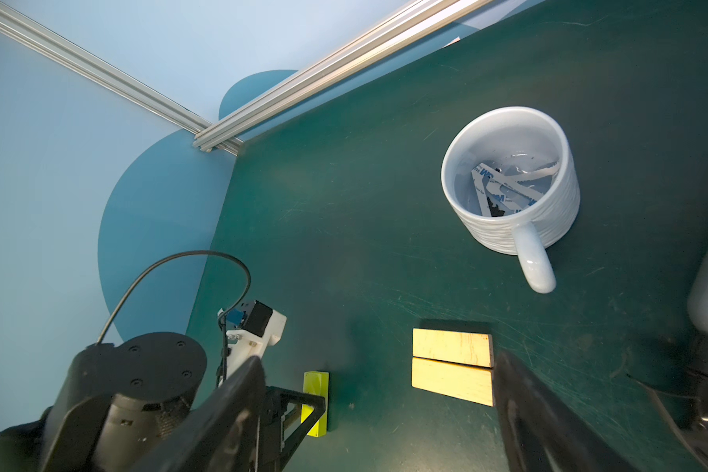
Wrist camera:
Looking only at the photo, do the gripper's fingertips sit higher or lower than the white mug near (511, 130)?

Lower

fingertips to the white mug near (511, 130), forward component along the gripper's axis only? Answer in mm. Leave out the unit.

170

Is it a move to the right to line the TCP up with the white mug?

Yes

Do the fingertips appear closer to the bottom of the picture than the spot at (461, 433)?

No

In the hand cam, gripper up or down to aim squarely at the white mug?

up

